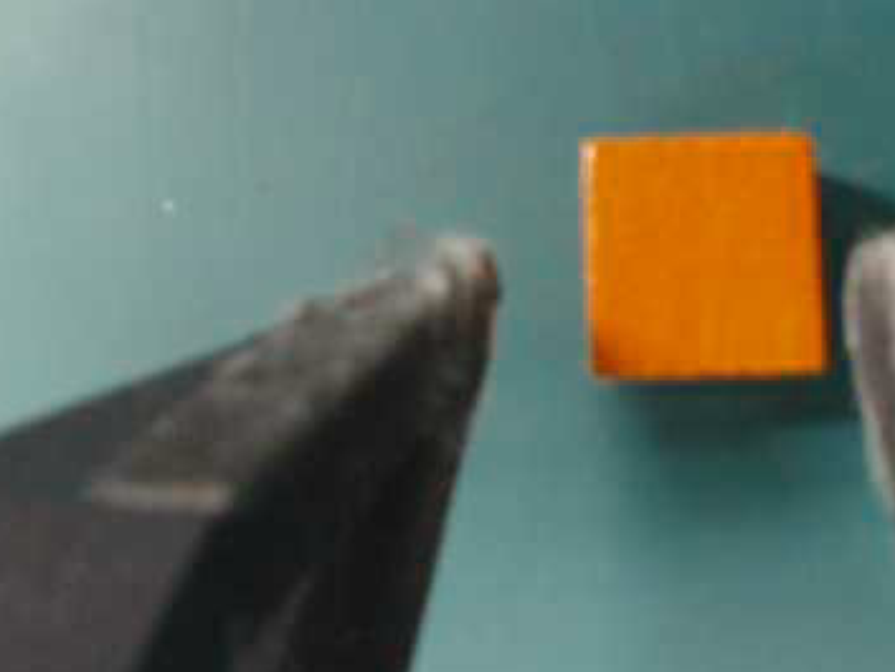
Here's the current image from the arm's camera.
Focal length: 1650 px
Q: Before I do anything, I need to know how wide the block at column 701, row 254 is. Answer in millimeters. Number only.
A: 24
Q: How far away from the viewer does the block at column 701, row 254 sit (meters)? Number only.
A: 0.171
